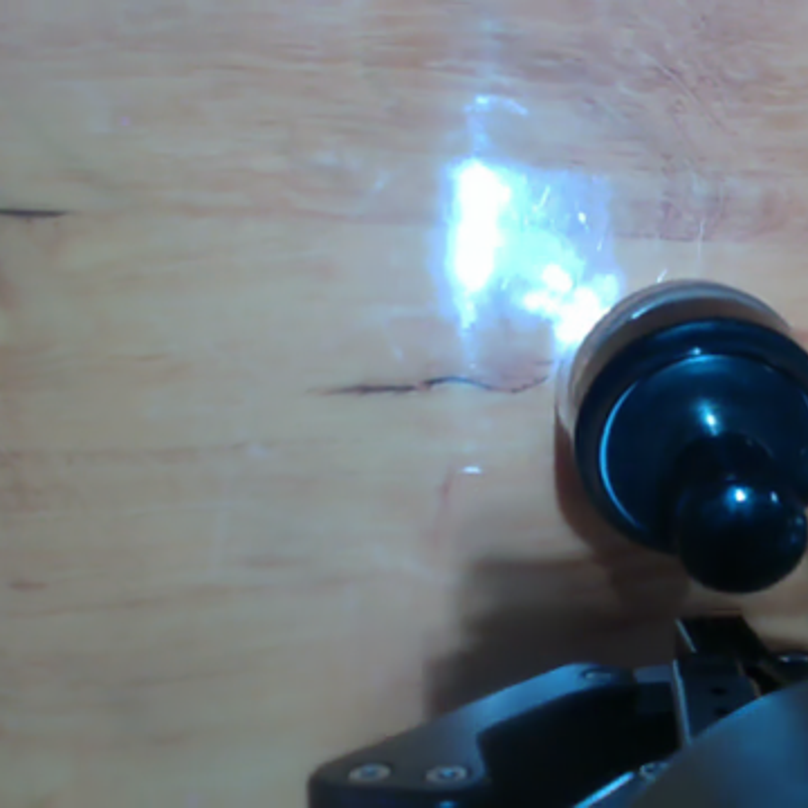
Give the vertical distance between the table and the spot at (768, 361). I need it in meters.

about 0.122 m

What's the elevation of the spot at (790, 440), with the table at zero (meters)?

about 0.122 m

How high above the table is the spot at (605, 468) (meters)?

about 0.116 m

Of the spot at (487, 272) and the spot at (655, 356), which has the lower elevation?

the spot at (487, 272)

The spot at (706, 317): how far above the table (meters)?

about 0.118 m

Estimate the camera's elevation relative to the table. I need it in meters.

about 0.358 m

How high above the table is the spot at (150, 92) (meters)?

about 0.000 m

